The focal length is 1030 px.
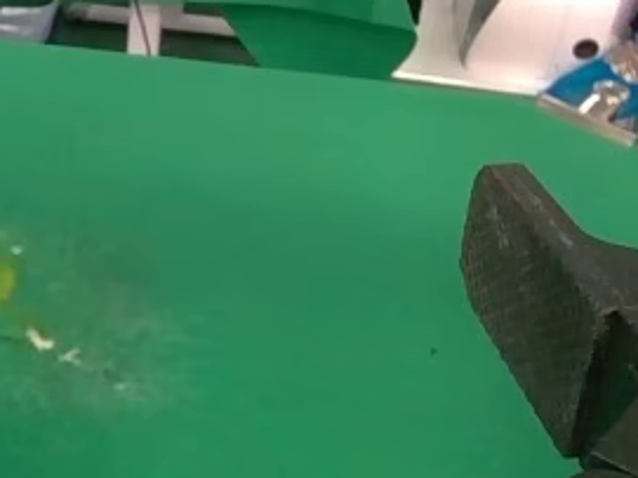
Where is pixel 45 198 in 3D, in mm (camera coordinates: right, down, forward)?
(-185, -26, 682)

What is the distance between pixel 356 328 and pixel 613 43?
68.31 inches

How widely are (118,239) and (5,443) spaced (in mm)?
186

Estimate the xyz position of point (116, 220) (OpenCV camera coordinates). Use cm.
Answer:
(-13.5, -1.2, 68.0)

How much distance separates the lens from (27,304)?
59.4cm

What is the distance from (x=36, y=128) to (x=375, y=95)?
0.968 feet

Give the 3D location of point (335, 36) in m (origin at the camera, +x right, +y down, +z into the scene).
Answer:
(0.024, -0.335, 1.730)

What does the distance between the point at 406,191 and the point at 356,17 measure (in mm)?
871

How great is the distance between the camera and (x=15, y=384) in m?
0.54

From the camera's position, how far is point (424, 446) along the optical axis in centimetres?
58.3

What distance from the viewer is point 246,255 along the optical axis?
0.68 meters

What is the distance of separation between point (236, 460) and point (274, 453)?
0.070 feet

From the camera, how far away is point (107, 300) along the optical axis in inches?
24.12

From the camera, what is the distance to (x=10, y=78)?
80.0cm

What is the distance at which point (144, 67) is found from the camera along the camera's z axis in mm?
860

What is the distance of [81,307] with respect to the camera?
0.60 meters

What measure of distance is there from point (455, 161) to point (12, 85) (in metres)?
0.35

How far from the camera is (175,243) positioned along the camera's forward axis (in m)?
0.67
